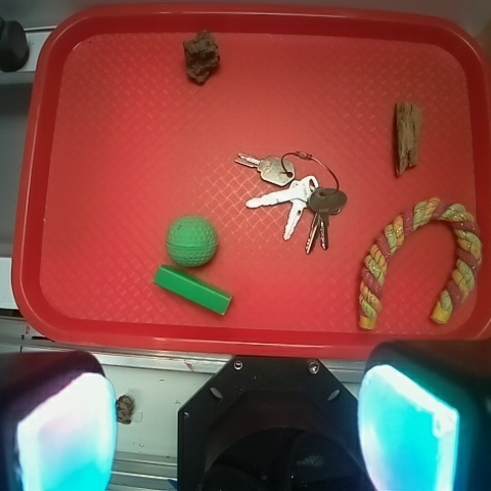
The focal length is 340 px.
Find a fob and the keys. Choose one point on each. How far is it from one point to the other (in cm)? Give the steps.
Fob: pixel (327, 201), depth ≈ 31.3 cm
Keys: pixel (296, 194), depth ≈ 31.5 cm
Gap across the image ≈ 3.0 cm
Depth gap = 31.5 − 31.3 = 0.2 cm
Distance = √(gap across the image² + depth gap²) = √(3.0² + 0.2²) = 3.0 cm
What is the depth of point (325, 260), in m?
0.313
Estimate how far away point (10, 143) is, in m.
0.352
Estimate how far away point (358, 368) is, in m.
0.295
